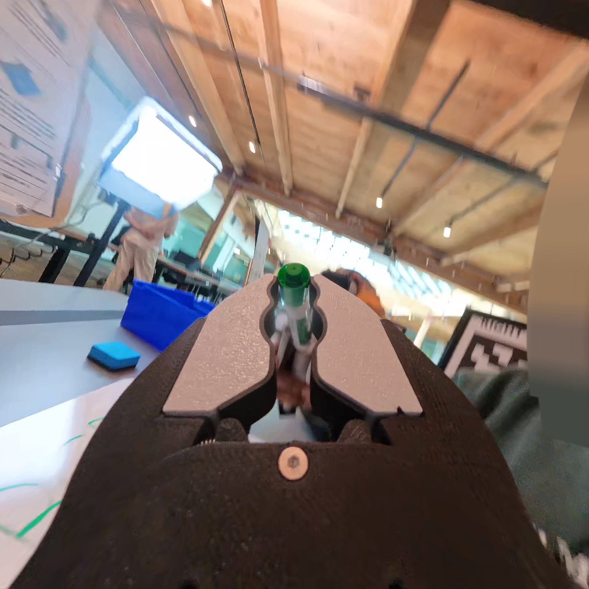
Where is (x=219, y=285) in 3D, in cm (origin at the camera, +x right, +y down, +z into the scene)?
(-132.8, -16.1, 439.4)

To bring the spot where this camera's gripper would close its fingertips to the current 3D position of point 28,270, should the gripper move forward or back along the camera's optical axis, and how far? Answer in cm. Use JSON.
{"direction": "forward", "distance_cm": 258.2}

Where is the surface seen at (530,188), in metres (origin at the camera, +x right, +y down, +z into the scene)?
(2.784, -1.250, 2.914)

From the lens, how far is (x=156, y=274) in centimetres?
331.0

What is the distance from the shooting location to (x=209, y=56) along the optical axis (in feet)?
10.592

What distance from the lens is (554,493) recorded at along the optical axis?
0.688ft

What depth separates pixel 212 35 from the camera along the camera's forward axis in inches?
114.63

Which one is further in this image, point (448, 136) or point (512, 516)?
point (448, 136)

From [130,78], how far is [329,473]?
19.401 feet

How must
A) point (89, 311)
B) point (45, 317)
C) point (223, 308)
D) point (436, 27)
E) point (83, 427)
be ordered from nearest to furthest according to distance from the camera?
point (223, 308) → point (83, 427) → point (45, 317) → point (89, 311) → point (436, 27)

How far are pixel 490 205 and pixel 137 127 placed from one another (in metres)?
4.288

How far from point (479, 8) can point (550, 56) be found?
0.628m

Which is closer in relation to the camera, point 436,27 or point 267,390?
point 267,390

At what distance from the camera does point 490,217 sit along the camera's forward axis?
11.978ft

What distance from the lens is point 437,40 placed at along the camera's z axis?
1.994 meters

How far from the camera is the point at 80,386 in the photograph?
0.968 feet

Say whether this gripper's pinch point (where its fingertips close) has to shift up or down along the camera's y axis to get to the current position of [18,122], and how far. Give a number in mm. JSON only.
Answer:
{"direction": "up", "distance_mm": 206}

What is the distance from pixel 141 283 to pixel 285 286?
52.7 centimetres

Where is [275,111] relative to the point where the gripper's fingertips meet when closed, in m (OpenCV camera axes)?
(-0.246, -2.422, 3.133)

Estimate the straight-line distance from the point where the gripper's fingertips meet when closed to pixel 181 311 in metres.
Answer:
0.414

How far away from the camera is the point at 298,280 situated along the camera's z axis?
0.128 m

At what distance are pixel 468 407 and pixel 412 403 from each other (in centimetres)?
1.4

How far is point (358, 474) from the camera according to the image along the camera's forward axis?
1.91 inches

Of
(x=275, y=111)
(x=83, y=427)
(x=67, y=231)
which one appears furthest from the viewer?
(x=275, y=111)

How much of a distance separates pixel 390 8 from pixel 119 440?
3.046 meters

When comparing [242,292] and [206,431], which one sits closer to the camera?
[206,431]

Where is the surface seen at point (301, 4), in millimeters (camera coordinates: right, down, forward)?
(58, -2559, 2178)
